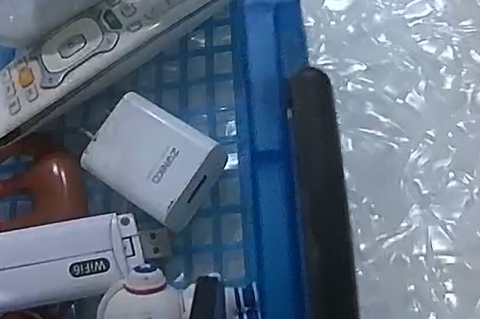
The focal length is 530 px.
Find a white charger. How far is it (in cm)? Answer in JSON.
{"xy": [151, 157], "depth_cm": 19.4}
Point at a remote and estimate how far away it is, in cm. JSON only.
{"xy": [108, 41], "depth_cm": 21.4}
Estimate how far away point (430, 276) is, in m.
0.198
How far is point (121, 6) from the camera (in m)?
0.219
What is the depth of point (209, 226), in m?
0.212
